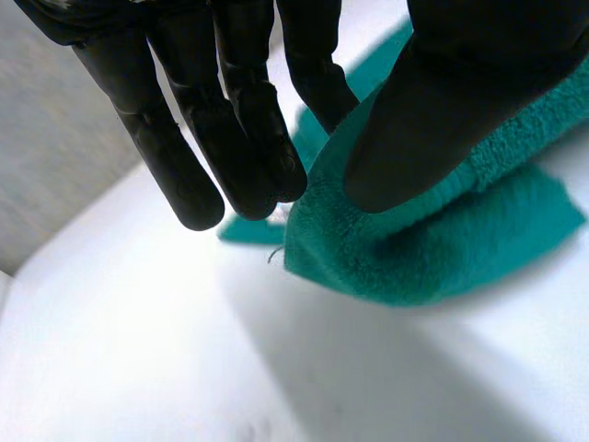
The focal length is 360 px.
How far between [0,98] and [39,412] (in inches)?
18.00

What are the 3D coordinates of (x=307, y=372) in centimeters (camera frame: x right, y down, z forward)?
(0.7, 8.7, 21.0)

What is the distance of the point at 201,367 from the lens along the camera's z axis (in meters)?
0.257

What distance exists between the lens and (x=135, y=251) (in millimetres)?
434

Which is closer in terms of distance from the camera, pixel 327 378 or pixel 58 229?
pixel 327 378

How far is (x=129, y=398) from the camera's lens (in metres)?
0.273

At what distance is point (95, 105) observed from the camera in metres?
0.583

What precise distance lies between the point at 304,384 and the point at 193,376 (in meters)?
0.094

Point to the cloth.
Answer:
(442,254)

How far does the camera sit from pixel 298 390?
205mm

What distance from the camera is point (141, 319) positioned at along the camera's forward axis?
333 millimetres

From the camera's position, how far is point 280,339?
23.7cm

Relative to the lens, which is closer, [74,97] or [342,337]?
[342,337]

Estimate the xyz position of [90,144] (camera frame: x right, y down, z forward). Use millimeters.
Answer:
(-343, -134, 601)

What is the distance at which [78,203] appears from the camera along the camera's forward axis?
2.052 ft

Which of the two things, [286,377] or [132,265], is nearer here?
[286,377]

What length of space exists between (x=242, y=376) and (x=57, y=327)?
29.0 centimetres

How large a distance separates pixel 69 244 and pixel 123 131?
20.8 centimetres
